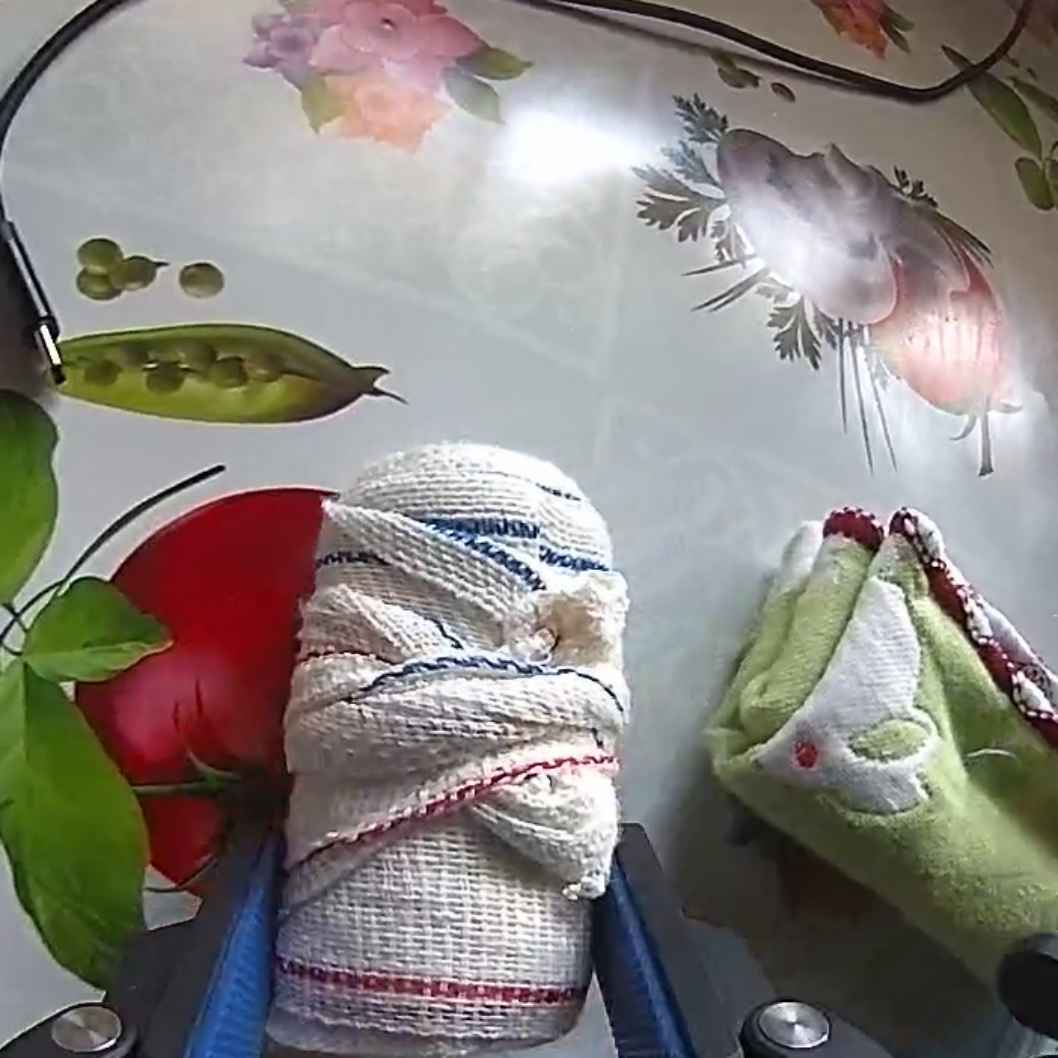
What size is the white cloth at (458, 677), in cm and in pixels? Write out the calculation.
Real size: about 7.2 cm
Opposite edges: (438, 1053), (471, 445)
Size in the image = sqrt((471 - 438)^2 + (1053 - 445)^2) = 609 px
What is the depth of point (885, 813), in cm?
12.5
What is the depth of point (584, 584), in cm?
10.9
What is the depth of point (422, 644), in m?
0.10
